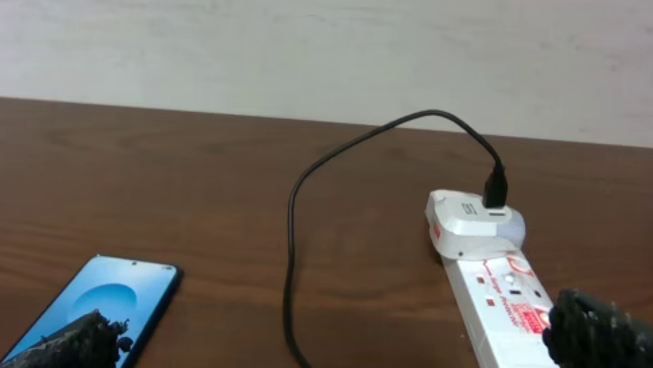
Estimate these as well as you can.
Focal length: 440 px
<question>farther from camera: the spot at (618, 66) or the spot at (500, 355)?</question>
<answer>spot at (618, 66)</answer>
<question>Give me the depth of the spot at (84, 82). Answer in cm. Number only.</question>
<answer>59.2</answer>
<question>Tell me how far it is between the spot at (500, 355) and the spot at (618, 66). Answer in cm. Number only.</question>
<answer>48.6</answer>
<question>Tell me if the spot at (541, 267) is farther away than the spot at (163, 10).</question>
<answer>no</answer>
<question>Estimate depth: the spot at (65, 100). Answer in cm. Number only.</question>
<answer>60.2</answer>
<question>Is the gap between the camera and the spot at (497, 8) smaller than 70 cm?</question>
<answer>yes</answer>
